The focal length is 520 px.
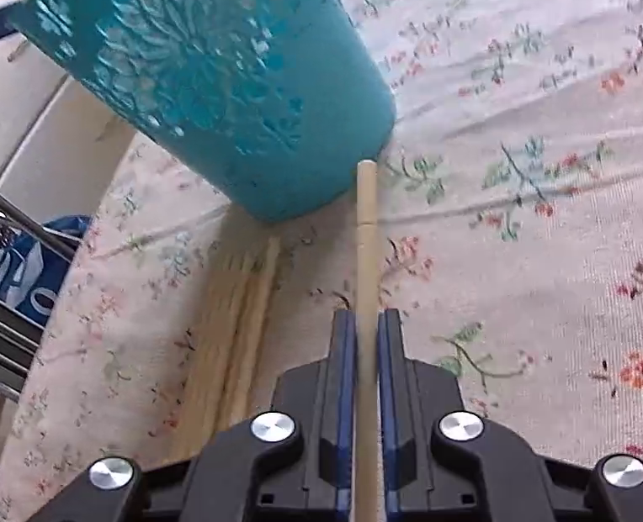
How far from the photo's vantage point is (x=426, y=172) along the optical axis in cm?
21.3

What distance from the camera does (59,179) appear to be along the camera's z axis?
1183 millimetres

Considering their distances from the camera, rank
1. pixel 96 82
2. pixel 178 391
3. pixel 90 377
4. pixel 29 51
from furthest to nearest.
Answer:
pixel 29 51
pixel 90 377
pixel 178 391
pixel 96 82

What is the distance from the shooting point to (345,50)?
0.681ft

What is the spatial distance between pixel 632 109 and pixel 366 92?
115mm

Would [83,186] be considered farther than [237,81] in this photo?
Yes

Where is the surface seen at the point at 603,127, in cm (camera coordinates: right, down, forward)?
(10.5, -4.8, 16.7)

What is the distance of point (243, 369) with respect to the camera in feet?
0.708

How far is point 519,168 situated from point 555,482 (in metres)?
0.138

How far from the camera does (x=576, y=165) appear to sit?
0.549 ft

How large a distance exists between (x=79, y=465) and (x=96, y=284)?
13.7cm

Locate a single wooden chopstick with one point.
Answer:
(364, 244)

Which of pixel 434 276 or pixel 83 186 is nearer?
pixel 434 276

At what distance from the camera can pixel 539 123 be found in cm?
18.7

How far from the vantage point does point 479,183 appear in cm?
19.3

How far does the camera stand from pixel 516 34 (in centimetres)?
22.4

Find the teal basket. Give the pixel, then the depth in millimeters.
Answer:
(213,59), 180 millimeters

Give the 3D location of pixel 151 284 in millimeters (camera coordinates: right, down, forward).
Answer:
(-102, 16, 299)

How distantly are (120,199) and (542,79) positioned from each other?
1.064 feet
